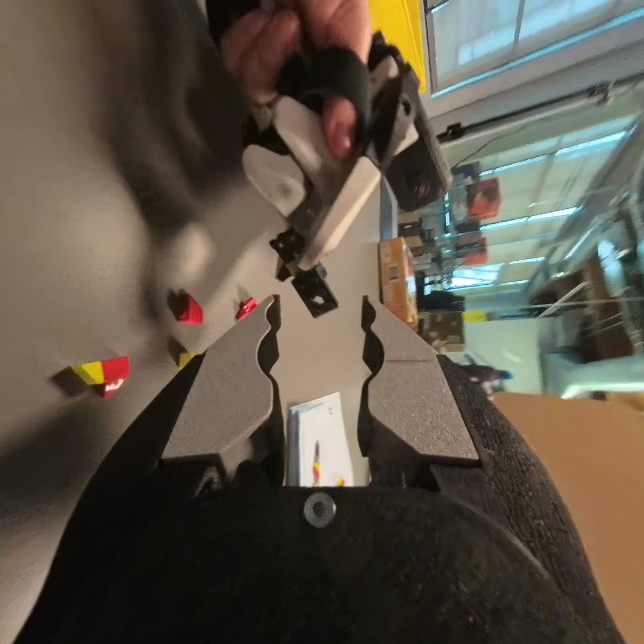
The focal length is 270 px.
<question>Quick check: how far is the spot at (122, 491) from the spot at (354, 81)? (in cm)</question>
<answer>17.4 cm</answer>
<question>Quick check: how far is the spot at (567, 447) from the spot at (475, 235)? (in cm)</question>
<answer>479.0 cm</answer>
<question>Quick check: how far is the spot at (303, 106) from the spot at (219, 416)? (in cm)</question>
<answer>14.1 cm</answer>
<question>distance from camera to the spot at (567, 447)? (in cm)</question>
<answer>38.1 cm</answer>
